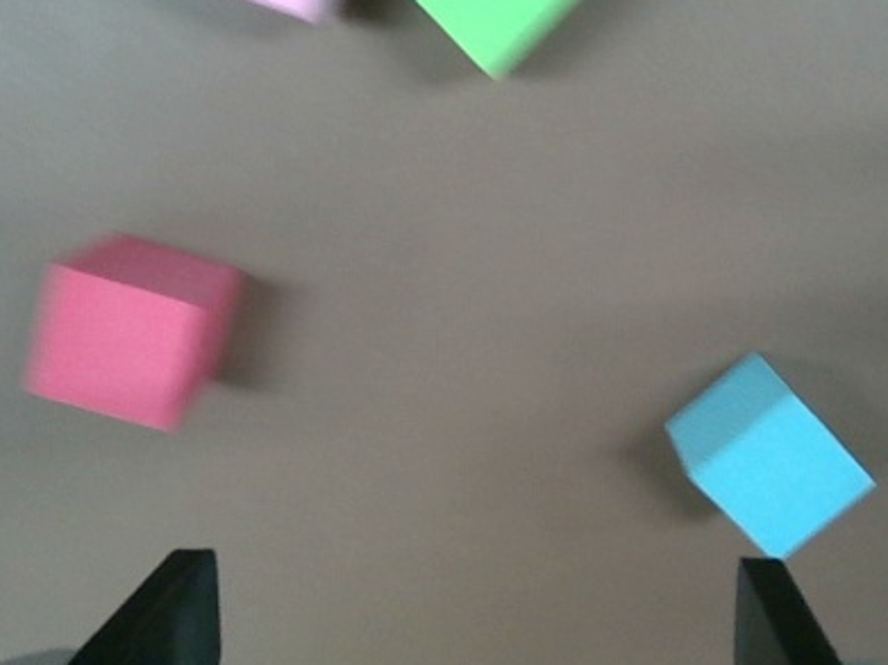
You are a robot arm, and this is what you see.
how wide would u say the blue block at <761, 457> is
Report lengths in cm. 8.0 cm.
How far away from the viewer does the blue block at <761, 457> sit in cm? 39.2 cm.
